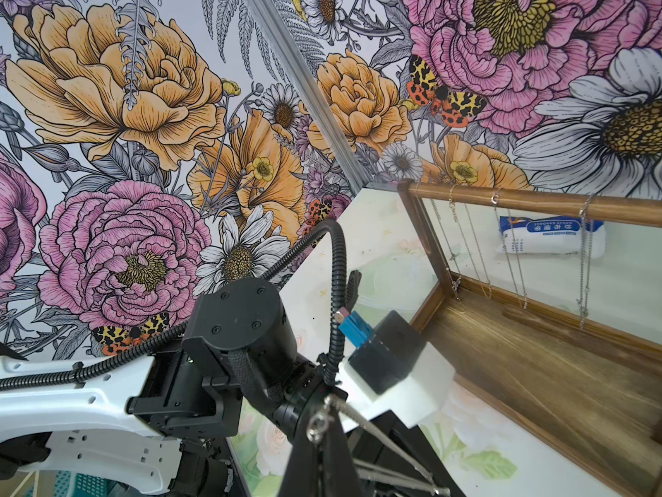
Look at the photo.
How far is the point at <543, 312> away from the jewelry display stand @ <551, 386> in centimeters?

9.1 centimetres

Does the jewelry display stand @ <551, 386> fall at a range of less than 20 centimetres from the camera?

nope

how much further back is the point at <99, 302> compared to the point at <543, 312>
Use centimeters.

18.9 centimetres

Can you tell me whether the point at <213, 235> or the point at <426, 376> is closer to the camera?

the point at <426, 376>

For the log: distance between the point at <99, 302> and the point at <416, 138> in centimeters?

80.0 centimetres

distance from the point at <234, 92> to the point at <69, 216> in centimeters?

43.1 centimetres

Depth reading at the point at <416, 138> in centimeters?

66.4 centimetres

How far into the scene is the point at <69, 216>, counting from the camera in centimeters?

53.4 centimetres

